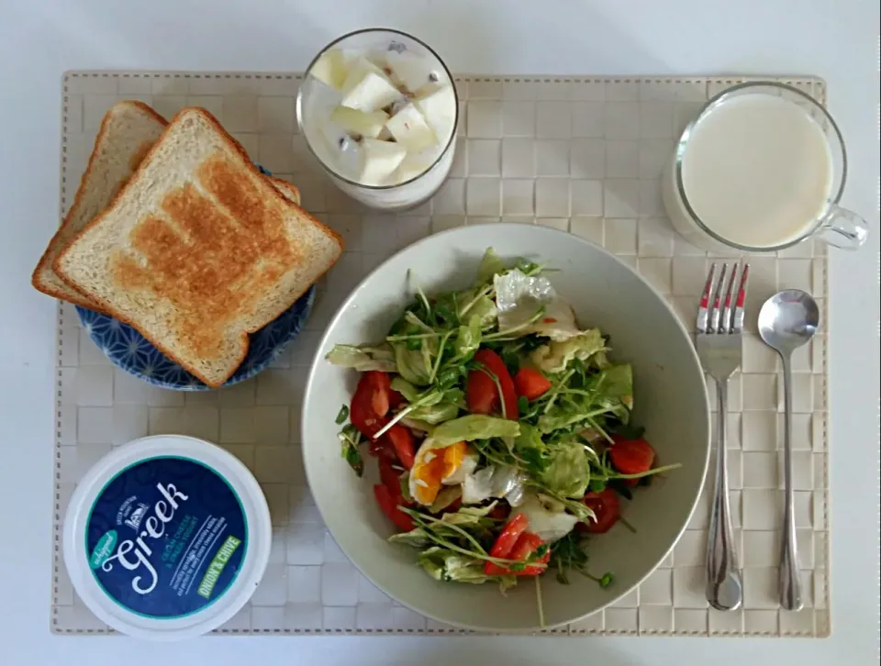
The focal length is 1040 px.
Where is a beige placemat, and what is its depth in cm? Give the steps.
Pixel: (487, 182)
Edges: (63, 308), (823, 385)
Size in the image = √((823 − 63)² + (385 − 308)²) = 764 px
Physical size ≈ 43.3 cm
Distance = focal length × physical size ÷ size in the image = 1040 × 43.3 ÷ 764 = 58.9 cm
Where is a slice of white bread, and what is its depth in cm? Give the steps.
Pixel: (198, 249)
Edges: (55, 268), (333, 232)
Size in the image = √((333 − 55)² + (268 − 232)²) = 280 px
Physical size ≈ 15.1 cm
Distance = focal length × physical size ÷ size in the image = 1040 × 15.1 ÷ 280 = 56.1 cm
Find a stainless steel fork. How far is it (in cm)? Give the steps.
Pixel: (722, 368)
Edges: (722, 266), (722, 607)
Size in the image = 607 − 266 = 341 px
Physical size ≈ 19.0 cm
Distance = focal length × physical size ÷ size in the image = 1040 × 19.0 ÷ 341 = 57.9 cm
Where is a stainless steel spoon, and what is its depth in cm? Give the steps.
Pixel: (784, 338)
Edges: (789, 289), (789, 608)
Size in the image = 608 − 289 = 319 px
Physical size ≈ 18.0 cm
Distance = focal length × physical size ÷ size in the image = 1040 × 18.0 ÷ 319 = 58.7 cm
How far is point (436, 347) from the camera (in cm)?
53.8
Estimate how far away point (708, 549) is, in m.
0.58
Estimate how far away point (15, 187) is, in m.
0.60
